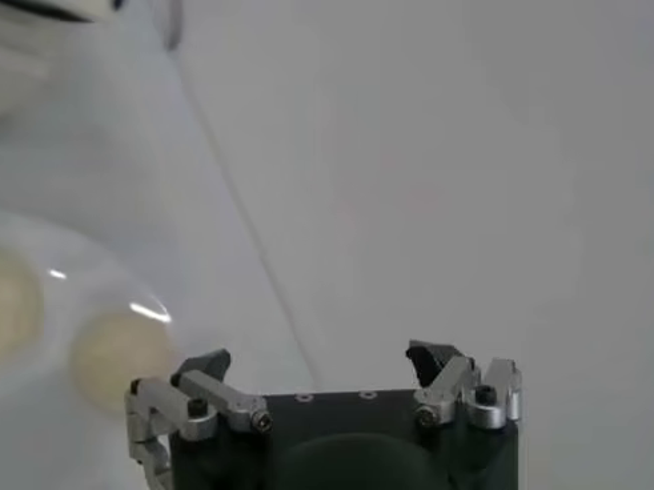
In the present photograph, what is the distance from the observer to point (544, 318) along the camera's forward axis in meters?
0.50

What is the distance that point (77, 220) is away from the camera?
404mm

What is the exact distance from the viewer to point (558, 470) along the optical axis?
502 millimetres

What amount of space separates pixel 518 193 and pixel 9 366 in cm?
50.2

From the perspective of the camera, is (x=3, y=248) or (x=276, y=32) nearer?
(x=3, y=248)

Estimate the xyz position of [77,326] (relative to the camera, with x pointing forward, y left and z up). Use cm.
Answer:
(34.5, 20.5, -6.7)

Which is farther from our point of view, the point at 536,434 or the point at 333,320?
the point at 333,320

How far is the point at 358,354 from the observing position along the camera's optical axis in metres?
0.60

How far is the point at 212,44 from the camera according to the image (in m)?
0.65

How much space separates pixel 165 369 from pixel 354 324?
273 millimetres

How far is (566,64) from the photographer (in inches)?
18.47

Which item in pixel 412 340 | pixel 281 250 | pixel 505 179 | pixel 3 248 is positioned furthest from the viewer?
pixel 281 250

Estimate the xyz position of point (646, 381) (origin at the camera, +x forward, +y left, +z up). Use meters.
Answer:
(0.461, -0.324, -0.139)

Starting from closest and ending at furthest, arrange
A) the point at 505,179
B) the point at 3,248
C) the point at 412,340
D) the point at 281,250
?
the point at 3,248 → the point at 505,179 → the point at 412,340 → the point at 281,250

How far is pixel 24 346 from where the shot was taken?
0.30 m

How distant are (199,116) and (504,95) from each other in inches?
16.97

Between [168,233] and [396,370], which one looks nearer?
[168,233]

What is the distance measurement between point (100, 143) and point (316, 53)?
0.30m

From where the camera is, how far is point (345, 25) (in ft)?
1.86

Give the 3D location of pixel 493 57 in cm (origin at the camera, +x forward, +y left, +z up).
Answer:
(49.8, -18.3, 20.6)

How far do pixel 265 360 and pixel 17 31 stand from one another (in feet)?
1.39

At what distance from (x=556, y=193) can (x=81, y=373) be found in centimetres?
48.9

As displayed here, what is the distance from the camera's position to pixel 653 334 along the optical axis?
0.46 metres
